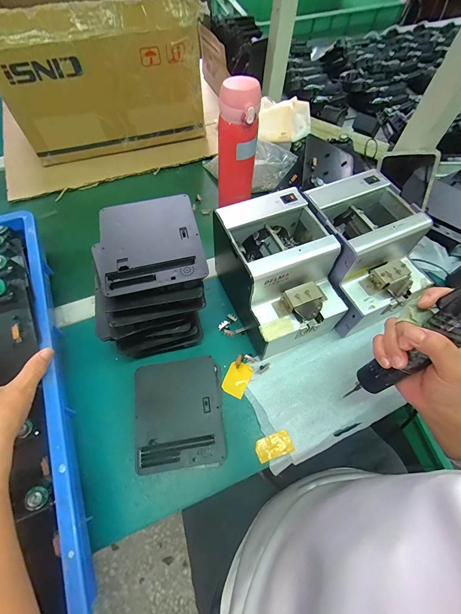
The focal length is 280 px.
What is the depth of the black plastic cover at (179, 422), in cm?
37.5
